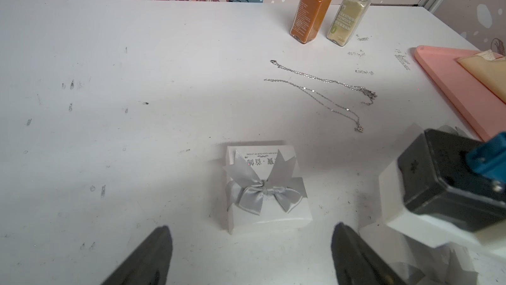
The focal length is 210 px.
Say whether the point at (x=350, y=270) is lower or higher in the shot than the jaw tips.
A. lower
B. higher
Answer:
A
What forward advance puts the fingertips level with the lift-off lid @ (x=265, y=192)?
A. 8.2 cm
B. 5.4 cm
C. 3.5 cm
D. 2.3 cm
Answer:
A
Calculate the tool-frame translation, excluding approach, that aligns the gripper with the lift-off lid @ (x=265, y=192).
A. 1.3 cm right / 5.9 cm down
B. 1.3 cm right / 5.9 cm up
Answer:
A
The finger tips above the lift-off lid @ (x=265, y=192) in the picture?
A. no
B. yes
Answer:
A
